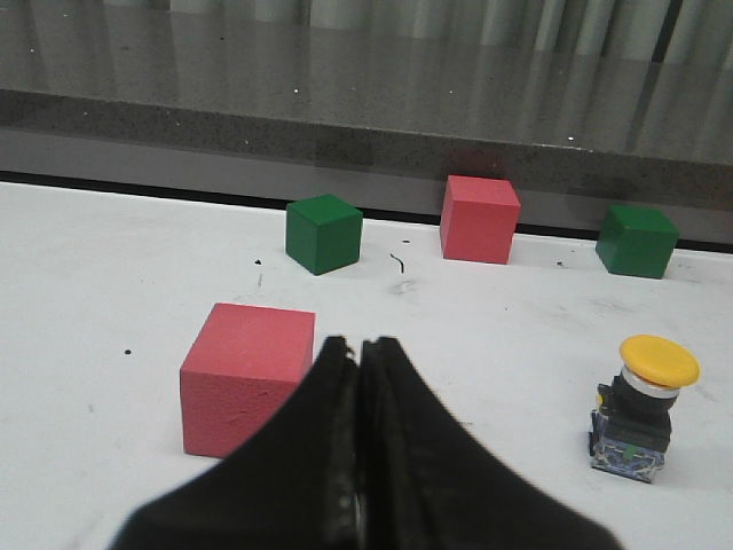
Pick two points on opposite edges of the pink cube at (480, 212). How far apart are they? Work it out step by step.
Actual size ≈ 7.8 cm
Edges: (475, 260), (484, 179)
Size in pixels = √((484 - 475)² + (260 - 179)²) = 81 px
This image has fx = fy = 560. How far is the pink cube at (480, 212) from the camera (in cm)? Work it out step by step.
Distance = focal length × actual size / size in pixels = 560 × 7.8 / 81 = 53.9 cm
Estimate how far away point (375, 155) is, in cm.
55.3
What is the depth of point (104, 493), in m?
0.280
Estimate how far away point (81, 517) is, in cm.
26.8
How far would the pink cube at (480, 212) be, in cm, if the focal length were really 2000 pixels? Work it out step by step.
Distance = focal length × actual size / size in pixels = 2000 × 7.8 / 81 = 192.6 cm
